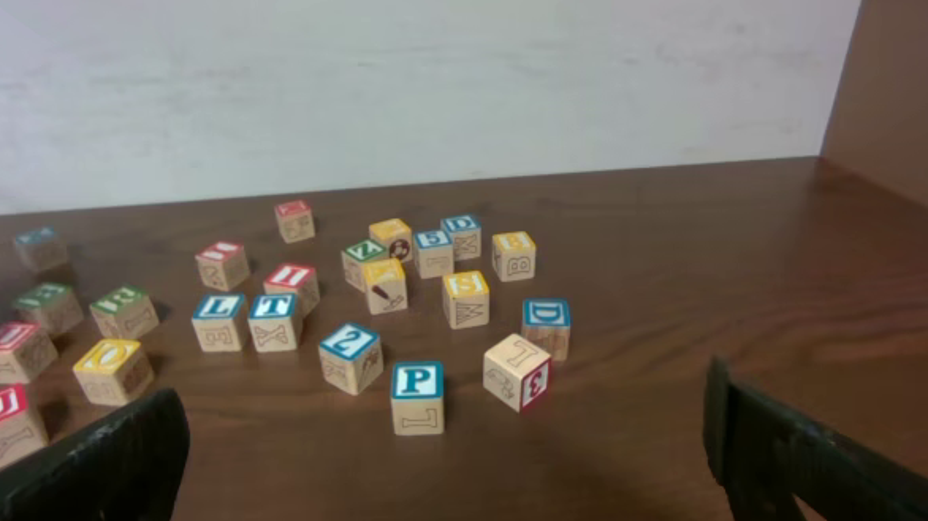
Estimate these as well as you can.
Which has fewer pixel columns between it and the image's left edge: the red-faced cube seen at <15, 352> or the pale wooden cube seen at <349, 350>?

the red-faced cube

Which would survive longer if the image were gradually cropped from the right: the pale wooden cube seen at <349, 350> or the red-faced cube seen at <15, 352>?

the red-faced cube

